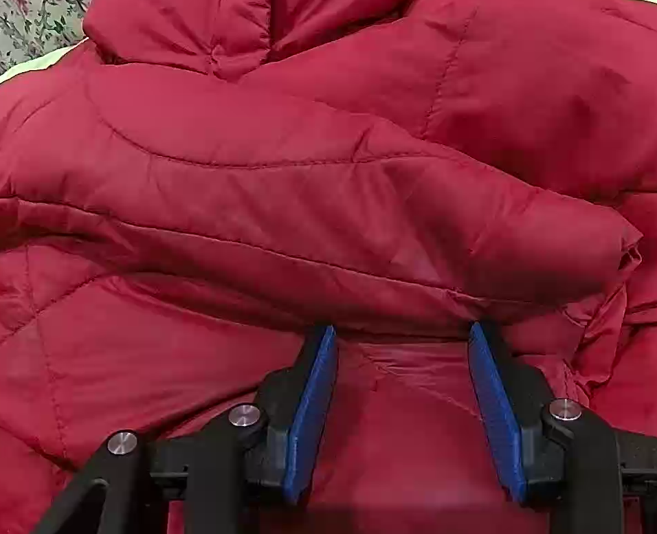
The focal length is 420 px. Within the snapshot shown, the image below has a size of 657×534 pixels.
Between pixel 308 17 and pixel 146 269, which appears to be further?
pixel 308 17

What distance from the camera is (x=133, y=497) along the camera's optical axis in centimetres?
6.1

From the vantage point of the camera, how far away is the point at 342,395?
0.108 m

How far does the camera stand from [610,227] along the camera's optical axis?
0.085 meters

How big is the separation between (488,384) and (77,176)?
0.143 meters

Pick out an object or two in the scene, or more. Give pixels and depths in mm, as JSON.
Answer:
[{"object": "folded sleeve", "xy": [322, 207], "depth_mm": 107}]

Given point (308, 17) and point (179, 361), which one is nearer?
point (179, 361)

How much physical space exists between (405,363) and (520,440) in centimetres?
4.5

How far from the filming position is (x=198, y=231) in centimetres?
11.5

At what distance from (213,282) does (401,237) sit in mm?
55

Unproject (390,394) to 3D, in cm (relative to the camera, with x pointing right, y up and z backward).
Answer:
(1.5, -3.3, -10.6)

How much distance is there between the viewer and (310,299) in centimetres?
11.2

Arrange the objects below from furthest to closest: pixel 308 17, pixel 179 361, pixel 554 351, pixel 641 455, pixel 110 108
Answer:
1. pixel 308 17
2. pixel 110 108
3. pixel 179 361
4. pixel 554 351
5. pixel 641 455

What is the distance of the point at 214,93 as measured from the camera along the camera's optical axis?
0.134 metres

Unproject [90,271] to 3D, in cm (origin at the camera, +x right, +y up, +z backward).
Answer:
(-8.5, -0.4, -13.4)

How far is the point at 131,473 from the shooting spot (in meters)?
0.065

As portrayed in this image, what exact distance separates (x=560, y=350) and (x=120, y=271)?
5.32 inches

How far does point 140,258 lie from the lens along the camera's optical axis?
126 millimetres
